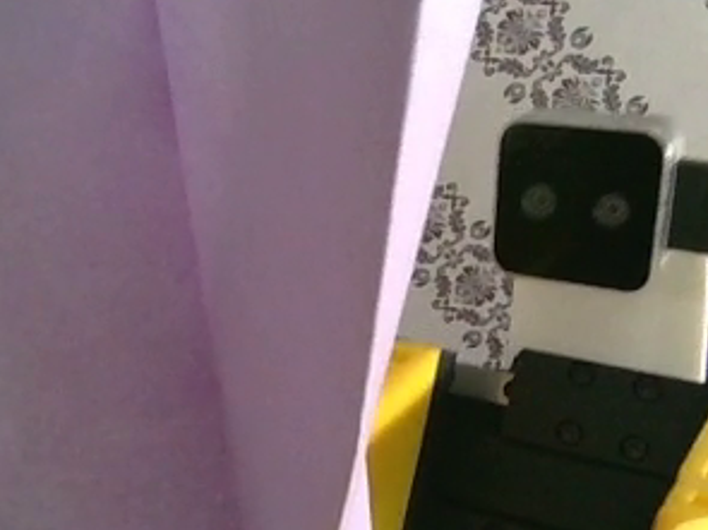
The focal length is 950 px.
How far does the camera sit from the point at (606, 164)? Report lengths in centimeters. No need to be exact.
Relative to the camera, the point at (606, 164) sits at a depth of 23 cm.
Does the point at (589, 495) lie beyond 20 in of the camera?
No
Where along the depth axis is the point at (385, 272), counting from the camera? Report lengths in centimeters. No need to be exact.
The estimated depth of the point at (385, 272) from the camera is 9 cm.
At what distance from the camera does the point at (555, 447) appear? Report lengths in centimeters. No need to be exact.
Relative to the camera, the point at (555, 447) sits at a depth of 23 cm.
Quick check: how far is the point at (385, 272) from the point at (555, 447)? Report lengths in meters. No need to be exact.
The estimated distance from the point at (555, 447) to the point at (385, 272) is 0.16 m.
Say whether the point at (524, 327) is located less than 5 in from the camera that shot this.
No
